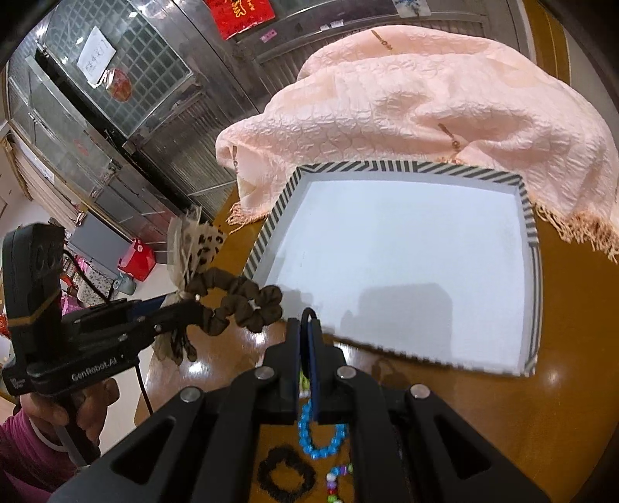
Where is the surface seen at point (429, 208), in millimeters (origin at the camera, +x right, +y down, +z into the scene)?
(160, -69, 255)

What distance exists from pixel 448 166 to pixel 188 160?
1.063 metres

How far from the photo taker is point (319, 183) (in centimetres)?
36.1

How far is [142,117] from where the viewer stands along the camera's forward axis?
2.350 ft

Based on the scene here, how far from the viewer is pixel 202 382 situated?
11.16 inches

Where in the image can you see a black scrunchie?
(284, 478)

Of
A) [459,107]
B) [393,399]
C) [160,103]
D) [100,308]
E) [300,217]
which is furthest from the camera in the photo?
[160,103]

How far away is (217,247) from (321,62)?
1.640 ft

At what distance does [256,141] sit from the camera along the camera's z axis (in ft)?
1.273

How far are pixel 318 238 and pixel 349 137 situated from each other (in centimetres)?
16.1

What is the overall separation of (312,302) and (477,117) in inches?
12.54

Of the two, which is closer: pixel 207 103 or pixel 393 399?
pixel 393 399

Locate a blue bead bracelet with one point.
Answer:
[319, 437]

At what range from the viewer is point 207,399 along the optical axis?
66 mm

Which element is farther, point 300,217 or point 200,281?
point 300,217

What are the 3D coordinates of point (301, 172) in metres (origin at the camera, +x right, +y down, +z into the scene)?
(0.003, -0.145, 0.356)

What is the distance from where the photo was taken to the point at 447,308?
196 mm

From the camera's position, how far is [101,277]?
2368mm

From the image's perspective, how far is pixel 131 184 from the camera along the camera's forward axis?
1.051m

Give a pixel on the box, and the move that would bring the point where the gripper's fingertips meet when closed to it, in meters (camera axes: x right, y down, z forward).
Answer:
(387, 166), offset (0.116, -0.166, 0.153)
